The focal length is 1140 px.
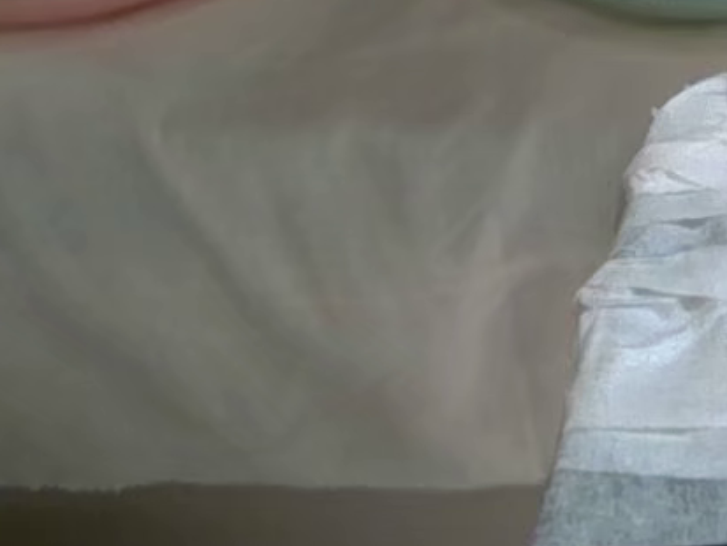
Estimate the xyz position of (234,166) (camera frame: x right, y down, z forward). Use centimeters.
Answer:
(-4.2, -3.8, 42.0)

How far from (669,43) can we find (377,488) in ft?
0.934

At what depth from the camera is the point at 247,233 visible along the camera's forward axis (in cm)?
42.9

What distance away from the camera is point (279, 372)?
471mm

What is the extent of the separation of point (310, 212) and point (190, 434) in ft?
0.480

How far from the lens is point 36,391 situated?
20.20 inches

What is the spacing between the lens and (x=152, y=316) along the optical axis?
1.531ft

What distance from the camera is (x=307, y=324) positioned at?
44.8 centimetres

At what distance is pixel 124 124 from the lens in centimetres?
42.6

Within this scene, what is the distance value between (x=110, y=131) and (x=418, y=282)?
12.0 centimetres

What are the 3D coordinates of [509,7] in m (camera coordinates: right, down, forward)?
(0.054, -0.097, 0.411)

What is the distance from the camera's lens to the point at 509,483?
0.513 m

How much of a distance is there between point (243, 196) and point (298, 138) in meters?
0.029

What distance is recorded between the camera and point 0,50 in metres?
0.436

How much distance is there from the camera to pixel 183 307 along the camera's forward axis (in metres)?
0.458

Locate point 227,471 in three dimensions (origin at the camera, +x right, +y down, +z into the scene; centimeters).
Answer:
(-5.5, 8.7, 54.4)
